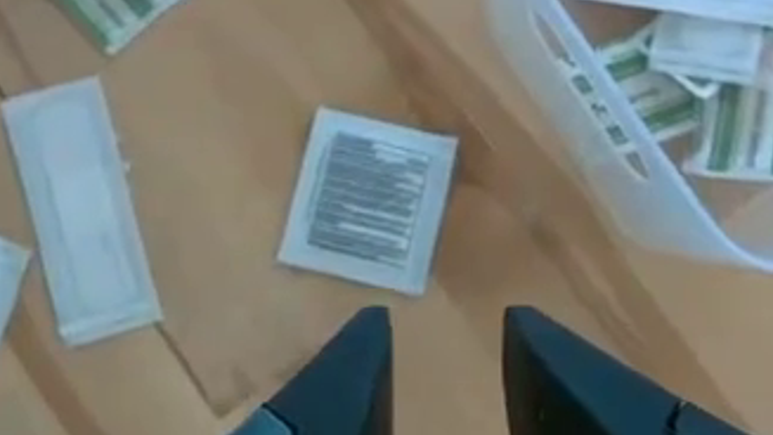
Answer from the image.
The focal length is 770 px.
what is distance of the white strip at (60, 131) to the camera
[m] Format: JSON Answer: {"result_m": 0.269}
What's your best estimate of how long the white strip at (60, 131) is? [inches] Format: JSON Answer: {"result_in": 3.5}
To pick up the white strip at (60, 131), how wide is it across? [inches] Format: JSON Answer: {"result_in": 1.3}
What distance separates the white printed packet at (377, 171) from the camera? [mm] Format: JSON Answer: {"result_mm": 268}
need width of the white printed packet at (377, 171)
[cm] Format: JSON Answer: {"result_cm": 5.1}
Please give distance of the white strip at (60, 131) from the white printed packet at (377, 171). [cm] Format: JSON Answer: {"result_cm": 11.2}
